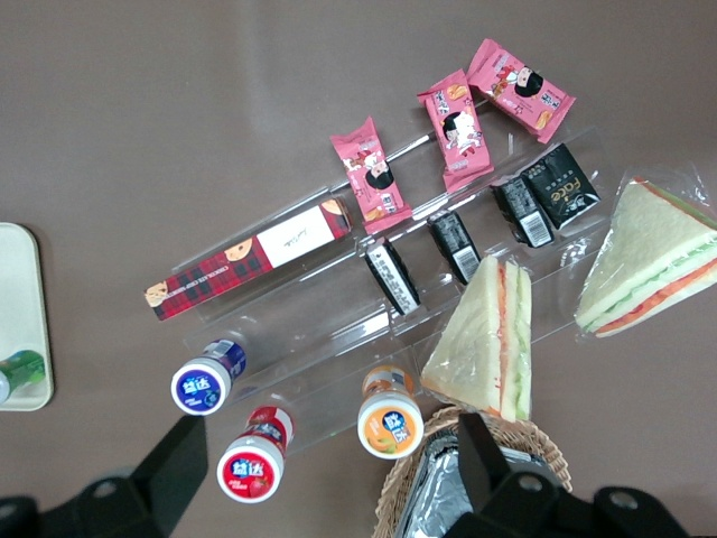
1. Along the viewing direction, how far away is the point at (119,346)?
[A] 1083 millimetres [B] 334 millimetres [C] 185 millimetres [D] 601 millimetres
[D] 601 millimetres
2. Can you tell how far the point at (613,90) is from the camera?
[A] 296 millimetres [B] 531 millimetres [C] 952 millimetres
[B] 531 millimetres
3. camera to the point at (134,342) distance pls
[A] 149 millimetres [B] 237 millimetres [C] 600 millimetres [D] 377 millimetres
[C] 600 millimetres
4. Looking at this photo, what's the depth of the point at (52,101)?
[A] 553 millimetres [B] 363 millimetres
[A] 553 millimetres
5. How much distance separates the camera from the point at (201,427)?
[A] 68 millimetres [B] 135 millimetres
[B] 135 millimetres
6. Answer this for the image: the point at (453,321) closer to the camera than the point at (150,198)?
[A] No [B] Yes
[B] Yes
7. How long would a straight line from the point at (201,427) to the point at (613,90) be?
[A] 270 millimetres [B] 601 millimetres [C] 898 millimetres [D] 403 millimetres
[B] 601 millimetres
8. distance the point at (134,342) and the point at (150,198)
[A] 21 millimetres [B] 95 millimetres [C] 45 millimetres [D] 201 millimetres
[D] 201 millimetres
